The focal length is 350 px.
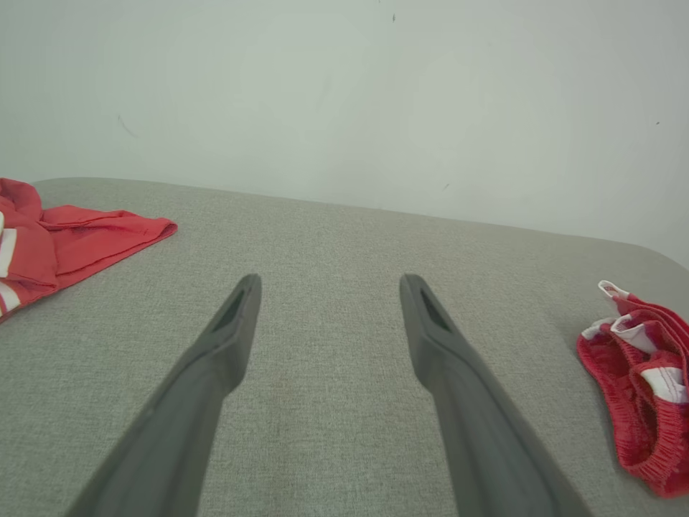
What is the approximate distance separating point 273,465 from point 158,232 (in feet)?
0.762

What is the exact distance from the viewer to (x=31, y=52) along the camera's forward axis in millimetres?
447

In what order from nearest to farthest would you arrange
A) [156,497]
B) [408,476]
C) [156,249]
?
1. [156,497]
2. [408,476]
3. [156,249]

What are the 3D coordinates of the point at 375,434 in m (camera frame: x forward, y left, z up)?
(0.222, -0.019, -0.110)

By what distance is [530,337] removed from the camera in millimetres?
321

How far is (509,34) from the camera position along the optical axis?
0.535 m

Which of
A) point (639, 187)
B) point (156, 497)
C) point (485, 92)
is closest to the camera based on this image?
point (156, 497)

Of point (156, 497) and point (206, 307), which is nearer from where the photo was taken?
point (156, 497)

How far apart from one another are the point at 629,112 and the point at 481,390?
0.808m

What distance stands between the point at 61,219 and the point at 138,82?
0.992ft

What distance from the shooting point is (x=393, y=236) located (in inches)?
16.55

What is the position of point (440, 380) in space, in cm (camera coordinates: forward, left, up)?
(7.7, -2.0, -2.6)

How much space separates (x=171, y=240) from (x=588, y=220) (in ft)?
2.695

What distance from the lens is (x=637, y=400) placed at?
0.263m

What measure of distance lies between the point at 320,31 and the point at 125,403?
519mm

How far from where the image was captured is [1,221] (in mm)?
229

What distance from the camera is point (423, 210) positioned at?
0.692m

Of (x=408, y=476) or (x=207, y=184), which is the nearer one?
(x=408, y=476)

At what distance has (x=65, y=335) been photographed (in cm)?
22.3

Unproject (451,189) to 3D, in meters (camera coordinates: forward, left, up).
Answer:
(0.675, -0.203, 0.132)

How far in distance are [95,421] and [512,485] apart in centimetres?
22.2

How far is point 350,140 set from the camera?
1.940 ft

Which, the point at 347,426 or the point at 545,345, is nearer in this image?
the point at 347,426
